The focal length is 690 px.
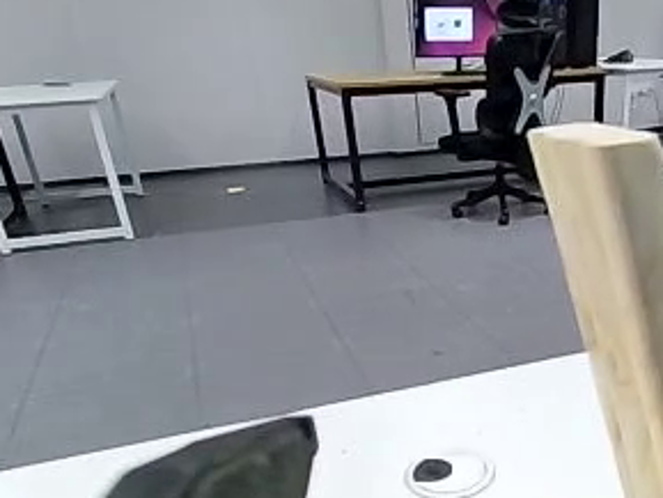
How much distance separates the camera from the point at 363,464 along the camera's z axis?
0.46 metres

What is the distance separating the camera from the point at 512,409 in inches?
19.92

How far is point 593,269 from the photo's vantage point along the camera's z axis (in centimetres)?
18.2

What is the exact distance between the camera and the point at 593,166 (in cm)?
16.8

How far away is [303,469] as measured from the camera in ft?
0.31

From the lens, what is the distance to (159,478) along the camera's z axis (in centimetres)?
7.4

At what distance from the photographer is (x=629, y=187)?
0.16 metres
